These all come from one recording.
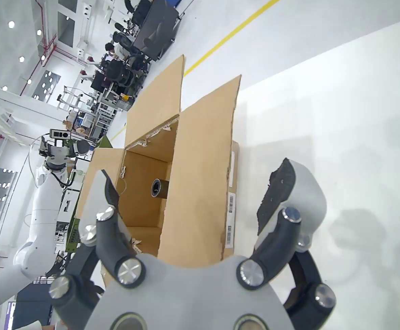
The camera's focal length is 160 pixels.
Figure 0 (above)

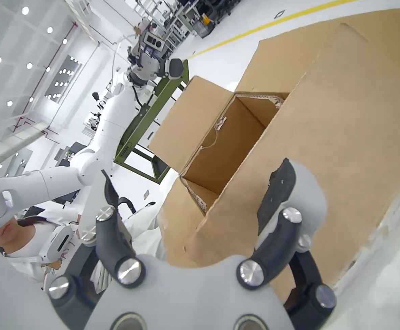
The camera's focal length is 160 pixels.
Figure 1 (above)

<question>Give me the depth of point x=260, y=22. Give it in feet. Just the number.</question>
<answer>7</answer>
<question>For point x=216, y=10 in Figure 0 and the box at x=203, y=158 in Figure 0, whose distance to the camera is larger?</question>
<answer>point x=216, y=10 in Figure 0</answer>
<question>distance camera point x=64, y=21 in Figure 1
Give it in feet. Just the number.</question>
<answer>15</answer>
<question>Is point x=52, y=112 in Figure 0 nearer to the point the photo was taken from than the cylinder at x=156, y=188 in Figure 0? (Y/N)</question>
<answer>N</answer>
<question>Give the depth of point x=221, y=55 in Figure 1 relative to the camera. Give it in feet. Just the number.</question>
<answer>8</answer>
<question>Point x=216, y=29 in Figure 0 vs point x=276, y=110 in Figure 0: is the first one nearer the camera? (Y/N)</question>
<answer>N</answer>
